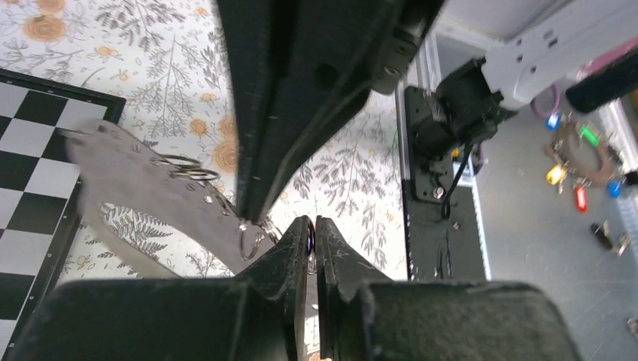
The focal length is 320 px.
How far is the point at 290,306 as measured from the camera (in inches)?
2.68

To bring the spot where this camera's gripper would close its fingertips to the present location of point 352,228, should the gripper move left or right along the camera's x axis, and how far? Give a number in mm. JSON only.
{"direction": "right", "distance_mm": 43}

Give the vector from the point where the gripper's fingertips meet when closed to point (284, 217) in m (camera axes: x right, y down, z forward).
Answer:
(-0.042, 0.022, 0.239)

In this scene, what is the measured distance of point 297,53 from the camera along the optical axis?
0.09 metres

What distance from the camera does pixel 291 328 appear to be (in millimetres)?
67

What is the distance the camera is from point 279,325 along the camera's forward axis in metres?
0.05

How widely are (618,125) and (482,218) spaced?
50.2 centimetres

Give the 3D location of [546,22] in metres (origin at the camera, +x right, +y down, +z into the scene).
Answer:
(0.227, -0.161, 0.320)

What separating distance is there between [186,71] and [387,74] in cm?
36.4

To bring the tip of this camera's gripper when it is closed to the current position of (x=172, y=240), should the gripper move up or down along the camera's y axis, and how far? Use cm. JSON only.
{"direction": "down", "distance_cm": 4.1}

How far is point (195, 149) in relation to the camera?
38.4 cm

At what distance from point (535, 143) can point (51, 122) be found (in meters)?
0.72

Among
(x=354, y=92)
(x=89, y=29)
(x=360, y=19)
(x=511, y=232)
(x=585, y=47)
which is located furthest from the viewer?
(x=511, y=232)

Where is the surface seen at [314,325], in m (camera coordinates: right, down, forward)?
(-0.006, 0.156, 0.355)

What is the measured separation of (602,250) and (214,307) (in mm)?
717

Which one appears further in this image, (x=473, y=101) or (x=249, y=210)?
(x=473, y=101)

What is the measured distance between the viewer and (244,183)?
127mm

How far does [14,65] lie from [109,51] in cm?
9.2

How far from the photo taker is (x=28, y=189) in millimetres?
297

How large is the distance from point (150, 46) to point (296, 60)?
1.356ft

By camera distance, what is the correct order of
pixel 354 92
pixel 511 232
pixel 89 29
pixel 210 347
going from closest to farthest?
1. pixel 210 347
2. pixel 354 92
3. pixel 89 29
4. pixel 511 232

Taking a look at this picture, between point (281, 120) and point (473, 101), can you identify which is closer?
point (281, 120)

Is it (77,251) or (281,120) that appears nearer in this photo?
(281,120)

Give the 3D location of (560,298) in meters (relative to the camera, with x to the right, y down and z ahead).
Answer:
(0.360, 0.172, 0.478)

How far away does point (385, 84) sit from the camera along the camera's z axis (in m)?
0.14

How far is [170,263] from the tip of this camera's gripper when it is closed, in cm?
24.6

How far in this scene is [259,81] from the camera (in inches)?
3.86
